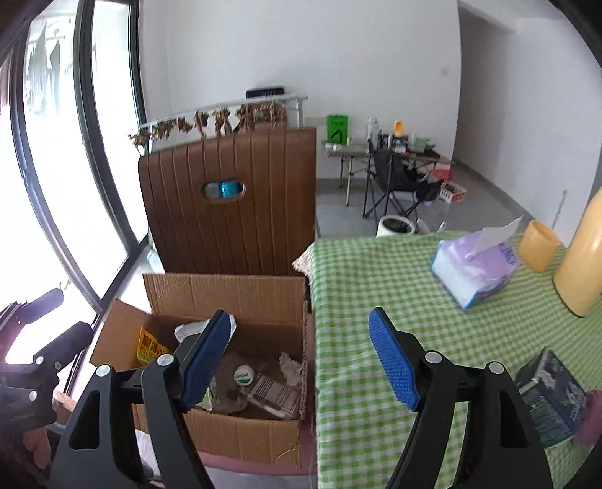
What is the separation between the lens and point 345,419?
0.593 feet

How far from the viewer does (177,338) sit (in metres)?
0.394

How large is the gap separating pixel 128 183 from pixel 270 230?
5.564ft

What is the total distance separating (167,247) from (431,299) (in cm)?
53.8

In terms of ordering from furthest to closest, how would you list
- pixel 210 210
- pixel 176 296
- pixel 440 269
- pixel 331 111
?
pixel 331 111 > pixel 210 210 > pixel 176 296 > pixel 440 269

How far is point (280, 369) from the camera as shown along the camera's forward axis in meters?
0.447

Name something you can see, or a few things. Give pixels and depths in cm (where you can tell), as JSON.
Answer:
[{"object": "purple tissue pack", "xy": [474, 268], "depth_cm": 25.3}, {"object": "dark carton", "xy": [551, 394]}, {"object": "yellow cup", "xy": [537, 247]}, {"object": "green checked table", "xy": [379, 287], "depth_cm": 32.0}, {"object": "yellow flask", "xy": [585, 260]}]

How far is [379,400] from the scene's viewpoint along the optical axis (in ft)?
0.636

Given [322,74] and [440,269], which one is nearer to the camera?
[440,269]

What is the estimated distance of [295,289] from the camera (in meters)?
0.348

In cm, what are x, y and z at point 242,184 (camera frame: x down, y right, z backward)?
(-12.2, -11.8, -46.1)

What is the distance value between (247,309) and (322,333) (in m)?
0.146

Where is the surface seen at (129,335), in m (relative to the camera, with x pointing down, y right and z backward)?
(0.164, -0.313, -0.322)

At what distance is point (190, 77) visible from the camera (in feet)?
5.255

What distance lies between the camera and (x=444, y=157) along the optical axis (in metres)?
1.772

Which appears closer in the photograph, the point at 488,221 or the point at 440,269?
the point at 440,269

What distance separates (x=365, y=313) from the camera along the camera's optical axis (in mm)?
287

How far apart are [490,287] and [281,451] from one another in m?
0.368
